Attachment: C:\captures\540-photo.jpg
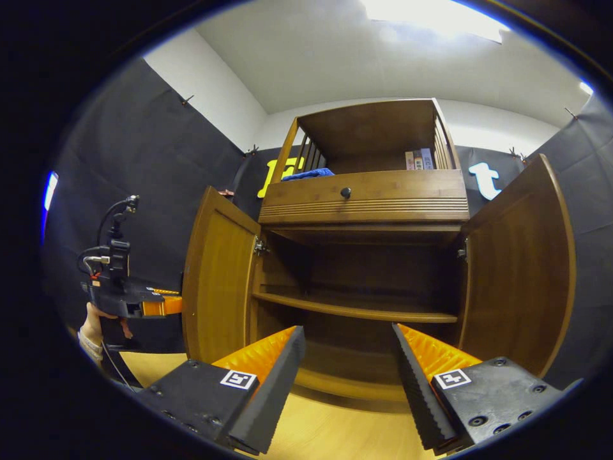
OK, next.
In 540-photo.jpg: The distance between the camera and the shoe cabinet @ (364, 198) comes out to 0.462 m.
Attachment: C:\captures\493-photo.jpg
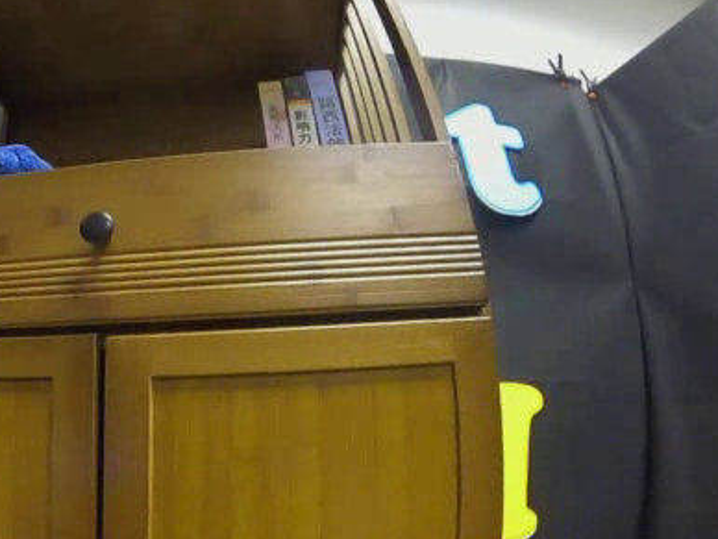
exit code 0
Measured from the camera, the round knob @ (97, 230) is 0.392 m away.
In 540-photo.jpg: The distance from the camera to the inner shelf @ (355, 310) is 0.470 m.
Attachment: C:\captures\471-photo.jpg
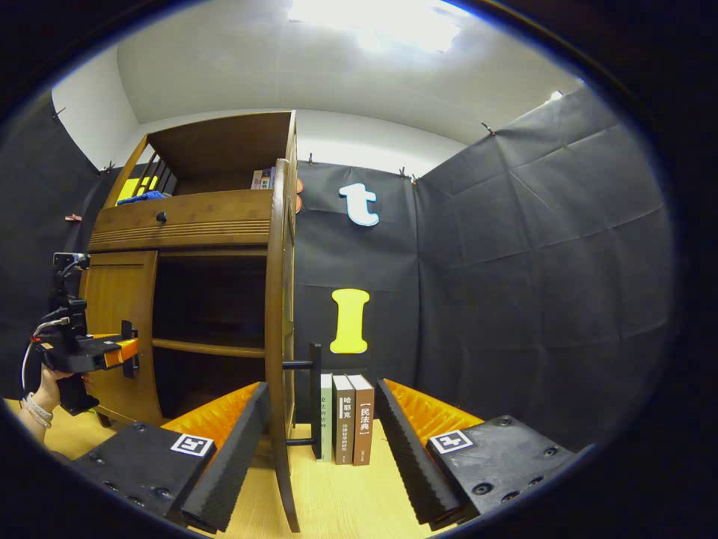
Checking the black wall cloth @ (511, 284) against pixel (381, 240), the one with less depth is the black wall cloth @ (511, 284).
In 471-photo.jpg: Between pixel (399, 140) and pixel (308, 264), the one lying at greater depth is pixel (399, 140).
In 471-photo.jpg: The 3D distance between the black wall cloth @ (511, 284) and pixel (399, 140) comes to 1.973 m.
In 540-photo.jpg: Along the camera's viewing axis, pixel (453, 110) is 1.369 m out.
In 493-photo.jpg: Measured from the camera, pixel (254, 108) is 0.920 m away.
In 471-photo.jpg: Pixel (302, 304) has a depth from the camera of 1.007 m.
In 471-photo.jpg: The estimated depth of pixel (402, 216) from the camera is 1.268 m.
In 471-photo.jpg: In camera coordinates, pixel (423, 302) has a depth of 1.116 m.
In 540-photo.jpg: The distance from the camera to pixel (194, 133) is 0.930 m.
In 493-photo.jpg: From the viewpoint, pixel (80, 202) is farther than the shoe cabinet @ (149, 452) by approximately 0.065 m.
